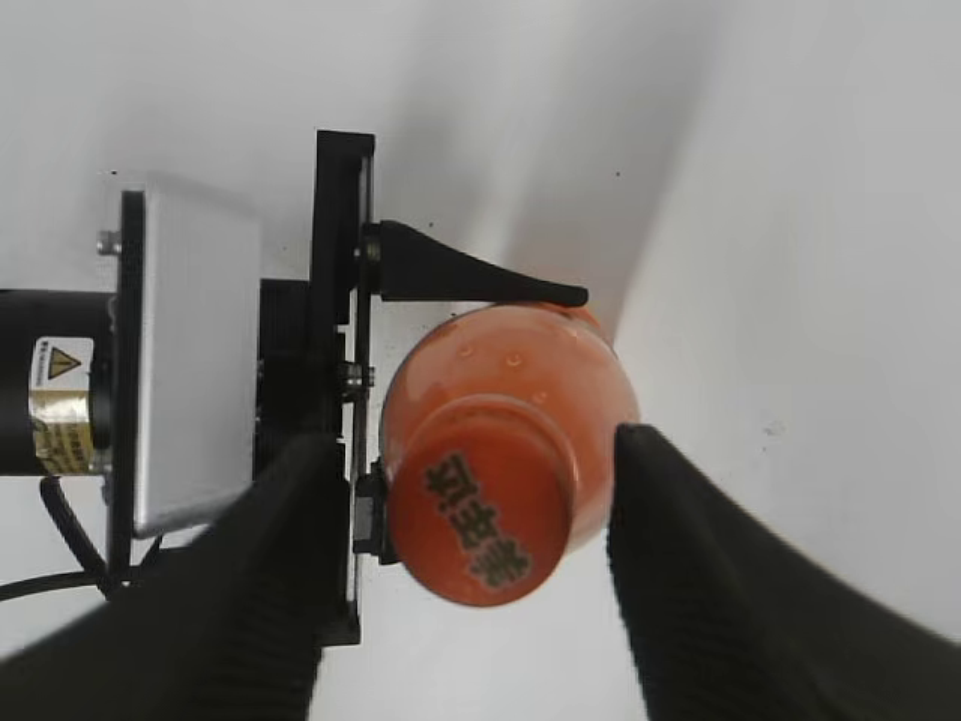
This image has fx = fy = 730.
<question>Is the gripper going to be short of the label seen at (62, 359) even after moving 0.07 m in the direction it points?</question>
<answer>yes</answer>
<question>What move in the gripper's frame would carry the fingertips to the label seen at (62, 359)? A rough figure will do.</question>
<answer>Go 0.12 m to the left, 0.02 m down and 0.09 m forward.</answer>
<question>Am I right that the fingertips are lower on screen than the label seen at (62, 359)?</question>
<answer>Yes.</answer>
